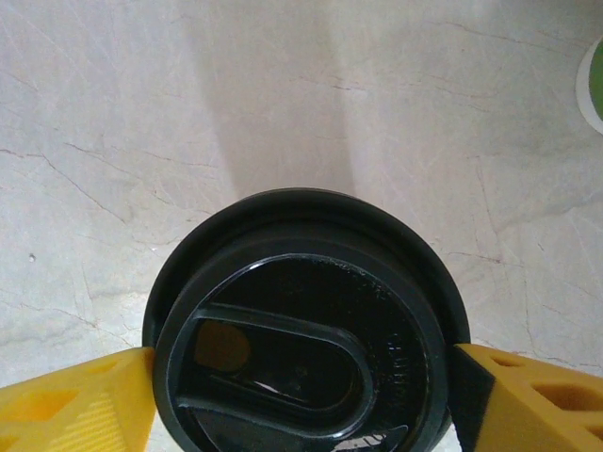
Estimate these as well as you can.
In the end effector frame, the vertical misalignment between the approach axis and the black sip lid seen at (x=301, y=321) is 1.7 cm up.
